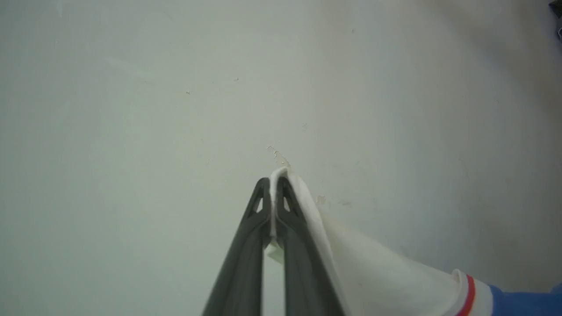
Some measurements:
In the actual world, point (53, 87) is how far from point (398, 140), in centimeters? The distance is about 64.3 centimeters.
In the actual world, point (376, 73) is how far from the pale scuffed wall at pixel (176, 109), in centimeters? The distance is about 43.2 centimeters.
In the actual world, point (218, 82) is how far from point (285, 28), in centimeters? The distance is about 18.6 centimeters.
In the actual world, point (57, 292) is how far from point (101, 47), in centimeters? The distance is about 37.6 centimeters.
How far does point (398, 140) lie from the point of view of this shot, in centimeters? Roughly 49.0 centimeters.
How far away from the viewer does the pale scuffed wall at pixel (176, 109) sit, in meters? It's 0.352 meters away.
